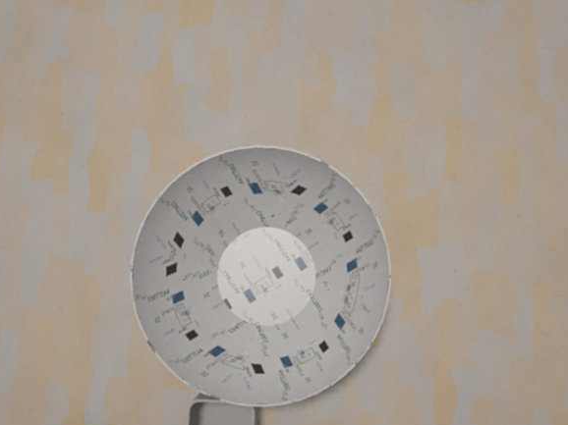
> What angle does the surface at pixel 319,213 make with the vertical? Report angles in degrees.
33
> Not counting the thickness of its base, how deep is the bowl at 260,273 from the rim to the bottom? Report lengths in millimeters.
84
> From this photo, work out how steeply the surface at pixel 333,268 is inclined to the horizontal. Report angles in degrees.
54
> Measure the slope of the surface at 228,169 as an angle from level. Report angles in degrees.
66
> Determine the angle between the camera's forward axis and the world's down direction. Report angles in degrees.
8
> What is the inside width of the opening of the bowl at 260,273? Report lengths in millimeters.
180
